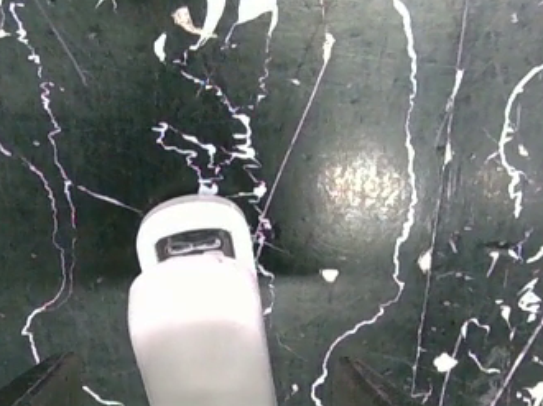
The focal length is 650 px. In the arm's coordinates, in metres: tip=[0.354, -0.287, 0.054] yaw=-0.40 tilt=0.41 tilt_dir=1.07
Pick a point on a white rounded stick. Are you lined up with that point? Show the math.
White rounded stick: pixel (194, 314)
Where the gripper would land: (205, 373)
Gap right in the image ≈ -0.003 m
Gap up in the image ≈ 0.022 m
Image right, in the arm's axes = (cos(yaw), sin(yaw)) = (cos(-0.40), sin(-0.40)) = (0.921, -0.389)
Image up, in the arm's axes = (-sin(yaw), cos(yaw)) = (0.389, 0.921)
Move = gap right · image right + gap up · image up = -0.003 · (0.921, -0.389) + 0.022 · (0.389, 0.921) = (0.006, 0.021) m
Target = tip + move = (0.354, -0.287) + (0.006, 0.021) = (0.360, -0.266) m
Length of the move = √(0.006² + 0.021²) = 0.022 m
Lined up (within 0.02 m)? 0.022 ≥ 0.02, so no
